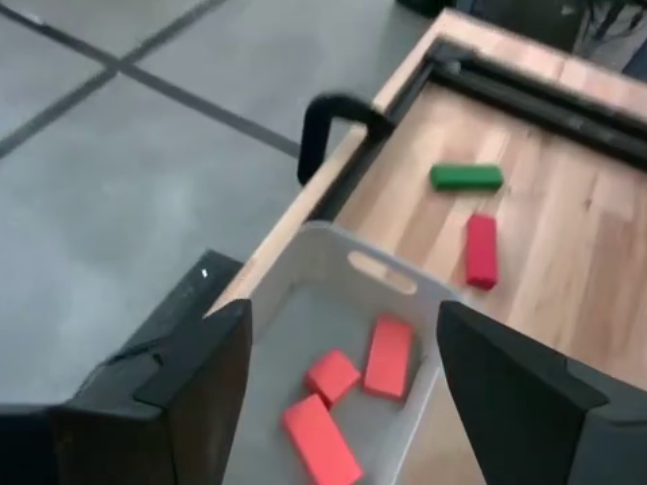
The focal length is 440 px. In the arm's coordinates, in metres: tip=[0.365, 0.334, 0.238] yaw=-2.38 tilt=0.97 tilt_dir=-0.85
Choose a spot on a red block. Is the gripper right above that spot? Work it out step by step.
Red block: at (329, 460)
Going straight down, the gripper lands at: (309, 464)
Error right in the picture ≈ 0.013 m
Error up in the picture ≈ 0.002 m
Picture right, in the arm's axes = (cos(yaw), sin(yaw)) = (cos(-2.38), sin(-2.38)) = (-0.724, -0.690)
Picture up, in the arm's axes = (-sin(yaw), cos(yaw)) = (0.690, -0.724)
Move = error right × picture right + error up × picture up = 0.013 × (-0.724, -0.690) + 0.002 × (0.690, -0.724) = (-0.008, -0.010) m
New position = tip + move = (0.365, 0.334) + (-0.008, -0.010) = (0.357, 0.324) m
Distance to move = √((-0.008)² + (-0.010)²) = 0.013 m
Lined up (within 0.02 m)? 0.013 < 0.02, so yes
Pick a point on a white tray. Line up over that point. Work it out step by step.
White tray: at (320, 301)
Going straight down, the gripper lands at: (309, 464)
Error right in the picture ≈ 0.010 m
Error up in the picture ≈ 0.131 m
Picture right, in the arm's axes = (cos(yaw), sin(yaw)) = (cos(-2.38), sin(-2.38)) = (-0.724, -0.690)
Picture up, in the arm's axes = (-sin(yaw), cos(yaw)) = (0.690, -0.724)
Move = error right × picture right + error up × picture up = 0.010 × (-0.724, -0.690) + 0.131 × (0.690, -0.724) = (0.083, -0.102) m
New position = tip + move = (0.365, 0.334) + (0.083, -0.102) = (0.448, 0.232) m
Distance to move = √(0.083² + (-0.102)²) = 0.132 m
Lined up before the move (within 0.02 m)? 0.132 ≥ 0.02, so no
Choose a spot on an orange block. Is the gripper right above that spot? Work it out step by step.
Orange block: at (392, 332)
Going straight down, the gripper lands at: (309, 464)
Error right in the picture ≈ 0.068 m
Error up in the picture ≈ 0.101 m
Picture right, in the arm's axes = (cos(yaw), sin(yaw)) = (cos(-2.38), sin(-2.38)) = (-0.724, -0.690)
Picture up, in the arm's axes = (-sin(yaw), cos(yaw)) = (0.690, -0.724)
Move = error right × picture right + error up × picture up = 0.068 × (-0.724, -0.690) + 0.101 × (0.690, -0.724) = (0.020, -0.120) m
New position = tip + move = (0.365, 0.334) + (0.020, -0.120) = (0.385, 0.214) m
Distance to move = √(0.020² + (-0.120)²) = 0.122 m
Lined up (within 0.02 m)? 0.122 ≥ 0.02, so no
